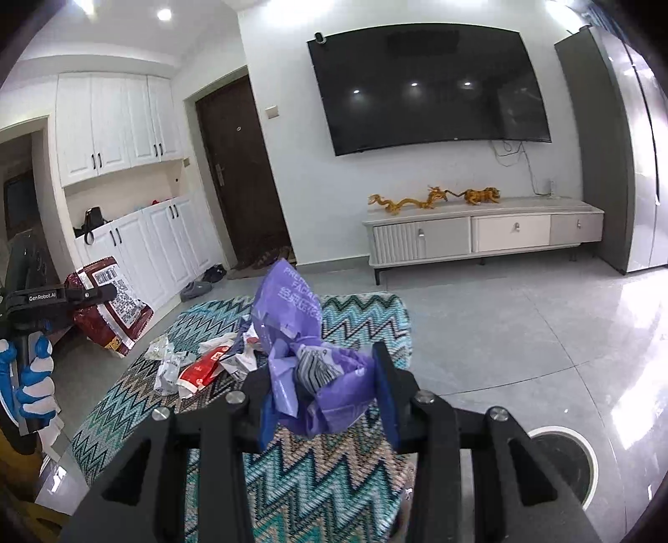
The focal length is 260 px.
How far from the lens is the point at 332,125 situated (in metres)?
1.371

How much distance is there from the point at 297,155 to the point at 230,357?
61.14 inches

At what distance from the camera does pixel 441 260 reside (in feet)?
4.664

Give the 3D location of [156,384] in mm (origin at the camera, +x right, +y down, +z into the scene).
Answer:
(-311, 184, 354)

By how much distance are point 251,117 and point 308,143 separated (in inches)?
41.70

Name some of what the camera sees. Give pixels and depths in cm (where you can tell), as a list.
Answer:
- grey tile floor (522, 318): 94.7 cm
- wall TV (426, 84): 114.3 cm
- crumpled purple bag (301, 334): 13.6 cm
- round white-rimmed bin (564, 460)
- white TV cabinet (480, 234): 130.2 cm

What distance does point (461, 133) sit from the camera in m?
1.251

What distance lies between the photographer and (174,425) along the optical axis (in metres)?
0.069

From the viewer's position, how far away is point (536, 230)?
1.183 metres

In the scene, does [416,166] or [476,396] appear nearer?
[476,396]

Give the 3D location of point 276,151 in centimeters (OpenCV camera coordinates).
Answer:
(-37.7, -90.6, 160.1)

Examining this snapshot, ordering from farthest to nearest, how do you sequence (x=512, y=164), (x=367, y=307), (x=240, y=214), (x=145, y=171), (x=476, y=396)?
(x=240, y=214) > (x=145, y=171) > (x=512, y=164) > (x=476, y=396) > (x=367, y=307)

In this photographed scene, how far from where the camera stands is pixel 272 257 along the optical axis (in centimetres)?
236.4

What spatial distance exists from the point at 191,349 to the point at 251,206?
2.242 m

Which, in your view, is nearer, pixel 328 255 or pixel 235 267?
pixel 328 255

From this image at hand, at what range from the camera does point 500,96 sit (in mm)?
1041

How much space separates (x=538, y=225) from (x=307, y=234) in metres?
1.594

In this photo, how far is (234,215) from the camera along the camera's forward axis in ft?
8.408
